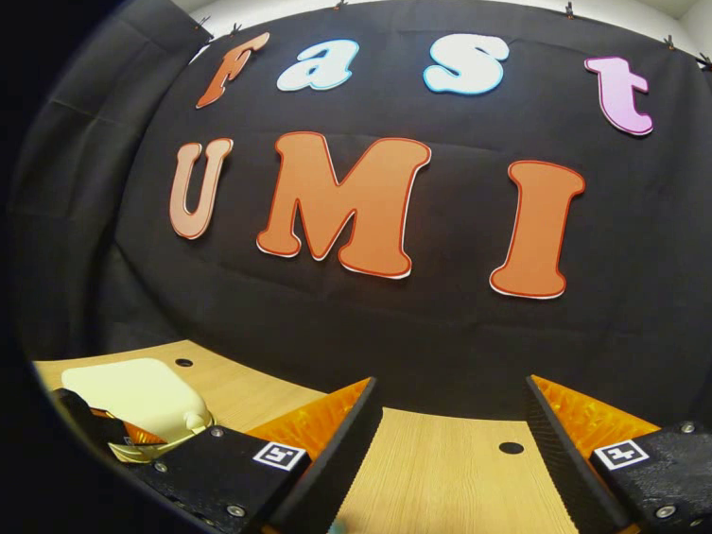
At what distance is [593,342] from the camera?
480 mm

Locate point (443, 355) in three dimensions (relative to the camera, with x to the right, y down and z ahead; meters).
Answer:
(0.172, 0.212, 0.593)

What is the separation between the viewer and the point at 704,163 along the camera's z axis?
0.991 feet

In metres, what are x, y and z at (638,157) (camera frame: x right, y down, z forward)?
(0.572, -0.266, 0.392)

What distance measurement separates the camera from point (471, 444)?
1.704 ft

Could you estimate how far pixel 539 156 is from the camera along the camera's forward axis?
0.477m

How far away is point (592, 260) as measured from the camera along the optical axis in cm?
46.2

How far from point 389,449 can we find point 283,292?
0.436 meters

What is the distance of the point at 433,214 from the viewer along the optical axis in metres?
0.552

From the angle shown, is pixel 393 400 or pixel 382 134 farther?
pixel 393 400

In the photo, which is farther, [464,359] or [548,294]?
[464,359]

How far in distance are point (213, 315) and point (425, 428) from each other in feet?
2.036

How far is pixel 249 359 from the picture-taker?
77.4 cm

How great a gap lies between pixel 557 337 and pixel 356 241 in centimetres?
46.8

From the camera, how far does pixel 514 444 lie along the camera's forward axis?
0.494 m

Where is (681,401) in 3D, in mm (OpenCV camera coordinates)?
(825, 476, 383)

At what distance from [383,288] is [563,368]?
434mm

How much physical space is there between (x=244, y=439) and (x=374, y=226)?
1.739 ft

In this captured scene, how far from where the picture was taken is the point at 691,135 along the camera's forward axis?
308 millimetres

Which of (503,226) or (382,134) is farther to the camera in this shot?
(382,134)

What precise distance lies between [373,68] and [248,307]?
71.6 cm
